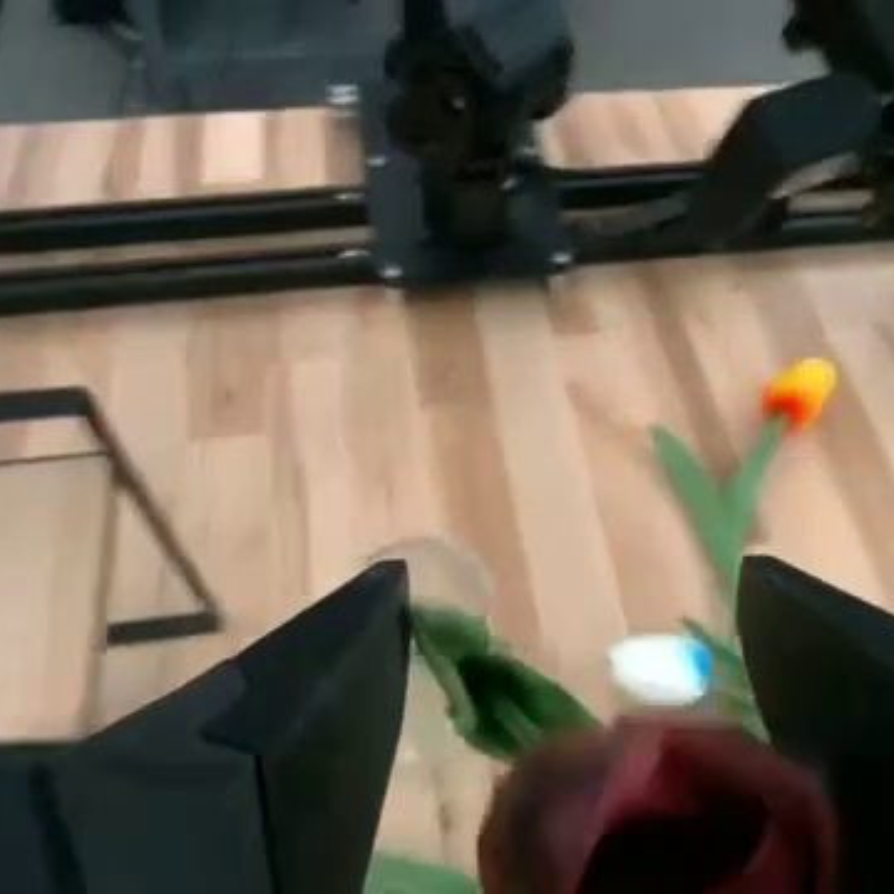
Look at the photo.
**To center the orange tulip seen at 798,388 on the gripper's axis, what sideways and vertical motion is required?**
Right by 15.2 cm, down by 6.5 cm.

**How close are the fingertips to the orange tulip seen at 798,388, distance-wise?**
38.3 cm.

